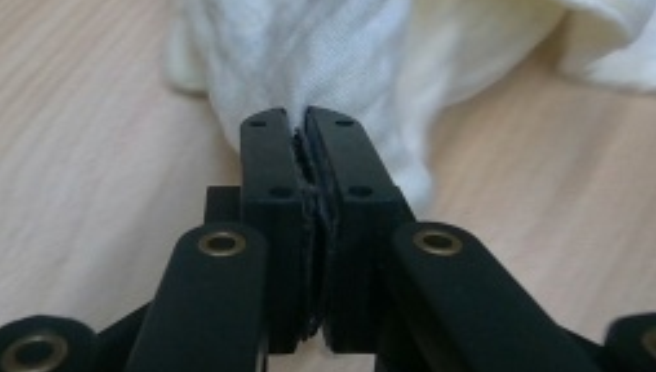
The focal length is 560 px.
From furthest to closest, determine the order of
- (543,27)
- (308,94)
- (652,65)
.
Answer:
(652,65) → (543,27) → (308,94)

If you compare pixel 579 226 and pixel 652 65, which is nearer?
pixel 579 226

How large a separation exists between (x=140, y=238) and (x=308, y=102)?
0.181 ft

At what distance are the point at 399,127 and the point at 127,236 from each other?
0.072 m

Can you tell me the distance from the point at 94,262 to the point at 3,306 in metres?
0.023

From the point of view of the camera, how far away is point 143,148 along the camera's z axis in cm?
14.5

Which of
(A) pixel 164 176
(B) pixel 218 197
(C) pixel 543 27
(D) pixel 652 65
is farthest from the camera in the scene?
(D) pixel 652 65

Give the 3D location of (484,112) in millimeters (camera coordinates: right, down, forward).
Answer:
(45, -22, 169)

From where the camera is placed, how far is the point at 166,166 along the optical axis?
0.474ft

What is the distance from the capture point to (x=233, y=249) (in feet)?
0.247

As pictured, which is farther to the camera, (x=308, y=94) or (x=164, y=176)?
(x=164, y=176)

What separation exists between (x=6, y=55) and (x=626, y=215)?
17.9cm

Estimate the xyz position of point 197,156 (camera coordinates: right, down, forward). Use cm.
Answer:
(-3.5, -0.8, 14.7)

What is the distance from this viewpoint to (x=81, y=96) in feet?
0.482

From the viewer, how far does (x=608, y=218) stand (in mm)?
164

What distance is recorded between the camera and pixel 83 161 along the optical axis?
140 mm

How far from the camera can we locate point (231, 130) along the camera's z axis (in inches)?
5.74

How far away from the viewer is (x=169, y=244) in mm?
137

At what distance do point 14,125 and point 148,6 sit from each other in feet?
0.174

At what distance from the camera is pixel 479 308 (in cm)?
6.6

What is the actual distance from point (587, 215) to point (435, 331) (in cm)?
11.5

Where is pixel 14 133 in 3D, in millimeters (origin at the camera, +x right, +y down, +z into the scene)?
(-84, -14, 139)
